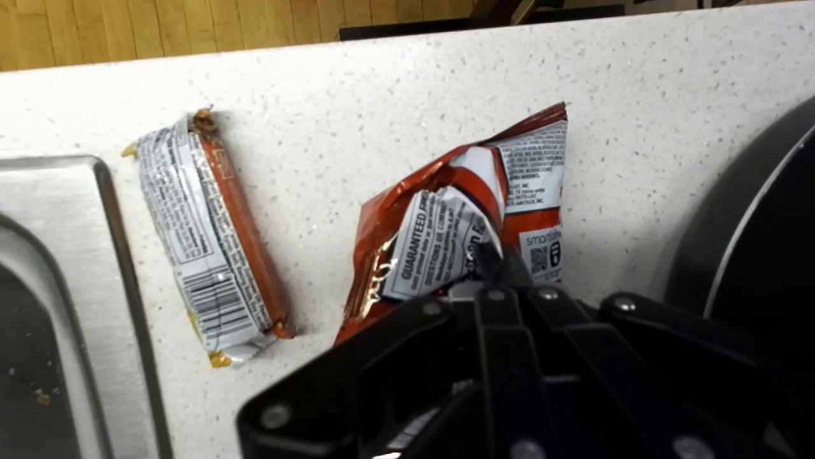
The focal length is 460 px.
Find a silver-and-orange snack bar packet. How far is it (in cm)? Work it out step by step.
Location: (210, 241)
Opposite edges: (164, 127), (257, 353)
Apparent size = √((257 − 164)² + (353 − 127)²) = 244 px
Actual size ≈ 11.6 cm
Depth = focal length × actual size / apparent size = 460 × 11.6 / 244 = 21.9 cm
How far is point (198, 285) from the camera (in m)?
0.213
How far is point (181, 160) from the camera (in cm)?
20.6
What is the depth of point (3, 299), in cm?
23.8
